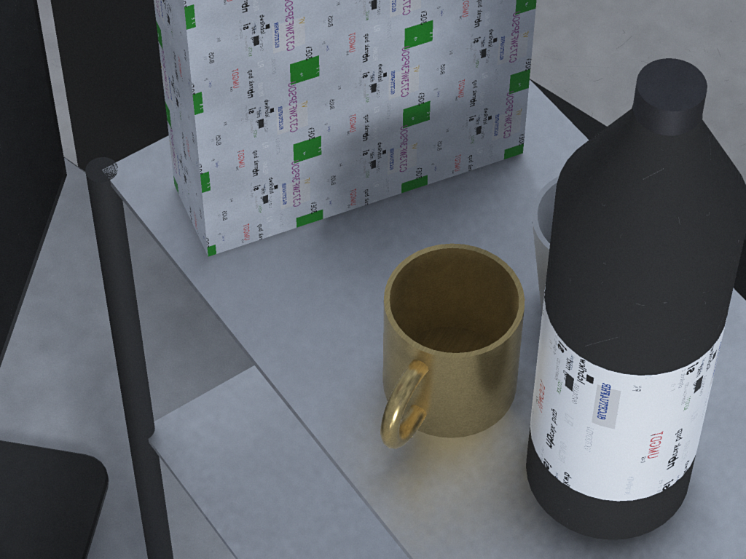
The surface at (60, 519) lies at roughly 1.827 m from the camera.
Between the mug at (450, 319) and the bottle at (634, 311), the one more in the foreground is the bottle.
The distance from the camera to the surface at (116, 127) exceeds that to the surface at (528, 125) by 0.746 m.
The camera sees the surface at (606, 346) at a depth of 1.033 m.
